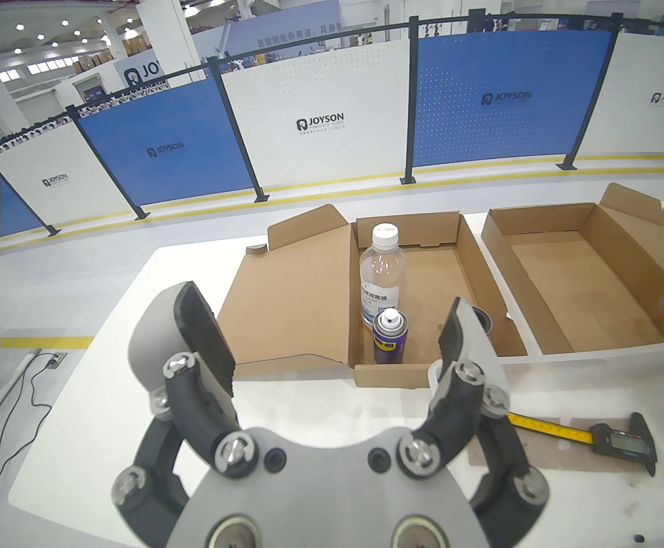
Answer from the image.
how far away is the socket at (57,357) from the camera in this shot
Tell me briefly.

1.48 metres or so.

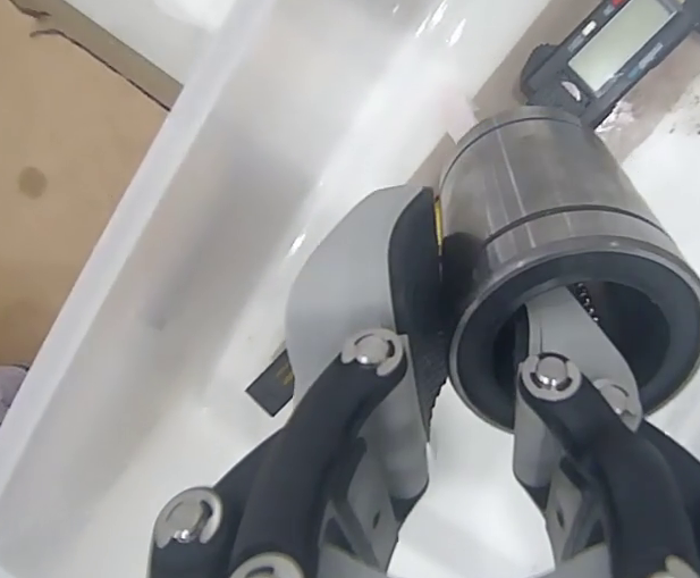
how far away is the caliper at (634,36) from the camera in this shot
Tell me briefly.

0.17 metres or so.

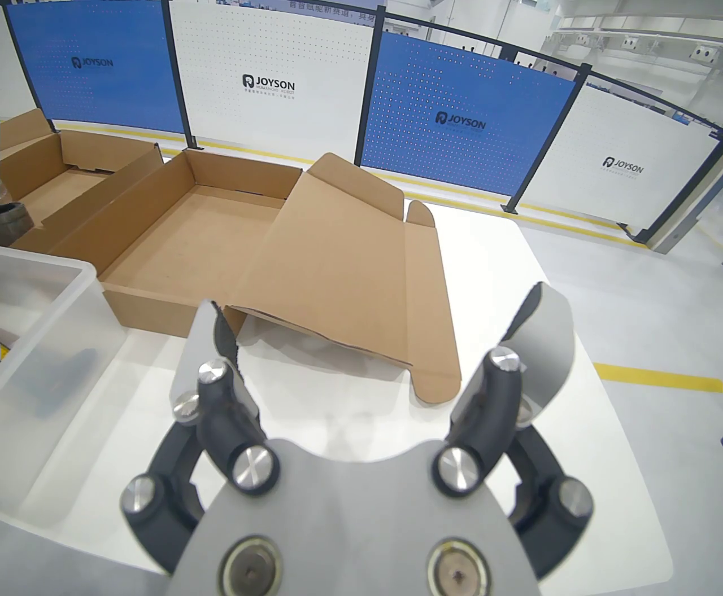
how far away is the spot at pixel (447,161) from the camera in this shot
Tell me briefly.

2.29 metres or so.

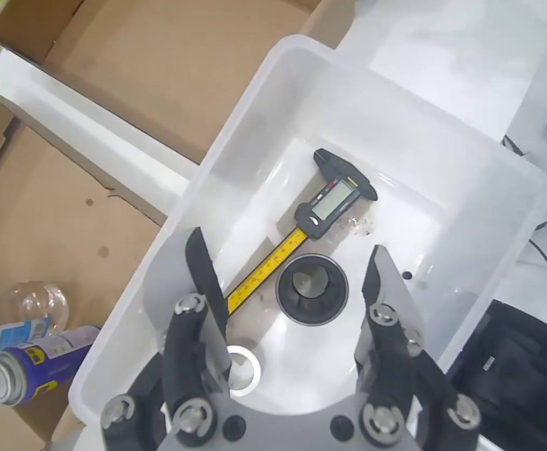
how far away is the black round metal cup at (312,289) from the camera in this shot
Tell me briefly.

0.24 metres or so.

